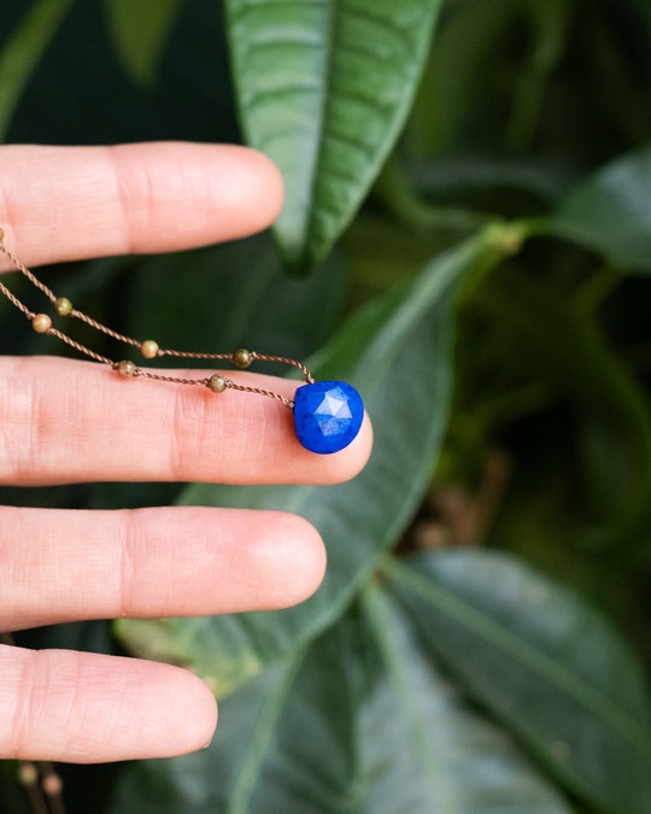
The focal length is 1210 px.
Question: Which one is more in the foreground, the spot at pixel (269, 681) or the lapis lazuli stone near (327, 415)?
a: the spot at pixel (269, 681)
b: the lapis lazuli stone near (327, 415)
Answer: b

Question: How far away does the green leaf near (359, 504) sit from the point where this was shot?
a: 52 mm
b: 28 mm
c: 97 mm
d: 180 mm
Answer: d

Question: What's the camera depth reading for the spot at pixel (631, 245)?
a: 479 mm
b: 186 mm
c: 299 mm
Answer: b

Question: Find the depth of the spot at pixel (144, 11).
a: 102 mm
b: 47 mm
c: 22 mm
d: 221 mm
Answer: d

